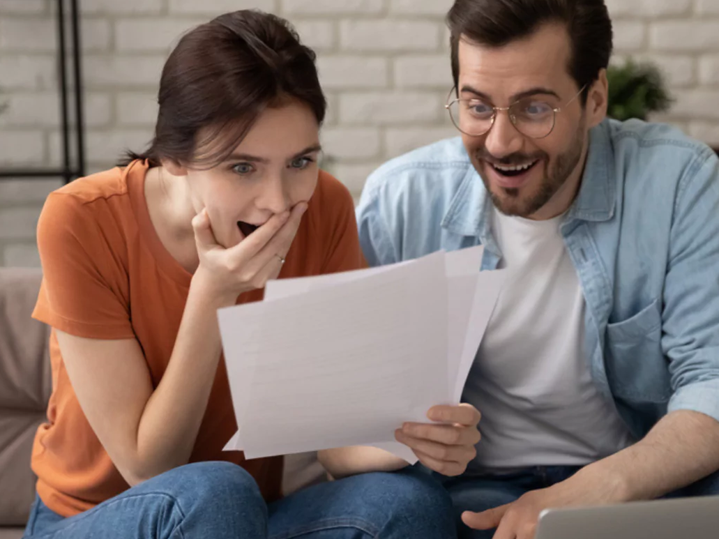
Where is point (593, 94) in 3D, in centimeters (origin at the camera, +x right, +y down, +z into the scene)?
(35, -26, 163)

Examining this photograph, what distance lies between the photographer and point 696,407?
1.44 meters

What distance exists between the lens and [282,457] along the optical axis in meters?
1.58

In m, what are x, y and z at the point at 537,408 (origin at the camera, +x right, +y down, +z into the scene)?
(0.26, 0.21, 1.61)

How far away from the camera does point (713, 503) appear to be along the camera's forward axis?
2.99 feet

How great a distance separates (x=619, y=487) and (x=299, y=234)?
0.54 m

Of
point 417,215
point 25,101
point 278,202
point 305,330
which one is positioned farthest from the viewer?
point 25,101

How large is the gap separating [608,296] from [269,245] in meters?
0.56

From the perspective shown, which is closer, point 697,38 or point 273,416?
point 273,416

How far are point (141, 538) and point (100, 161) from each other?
1822 mm

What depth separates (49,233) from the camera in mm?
1356

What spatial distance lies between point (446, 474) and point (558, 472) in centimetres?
39

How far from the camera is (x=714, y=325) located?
1.52 meters

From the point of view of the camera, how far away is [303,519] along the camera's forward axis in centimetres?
137

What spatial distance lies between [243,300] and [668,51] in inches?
80.5

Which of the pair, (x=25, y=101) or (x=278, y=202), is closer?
(x=278, y=202)

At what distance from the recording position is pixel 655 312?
158cm

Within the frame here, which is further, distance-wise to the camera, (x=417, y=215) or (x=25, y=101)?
(x=25, y=101)

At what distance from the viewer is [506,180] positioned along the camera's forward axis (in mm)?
1572

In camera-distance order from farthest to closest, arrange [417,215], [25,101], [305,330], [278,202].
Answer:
1. [25,101]
2. [417,215]
3. [278,202]
4. [305,330]

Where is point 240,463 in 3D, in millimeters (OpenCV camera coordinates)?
(-164, 266, 1500)

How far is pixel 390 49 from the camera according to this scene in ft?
9.80

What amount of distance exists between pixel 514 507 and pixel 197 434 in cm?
42
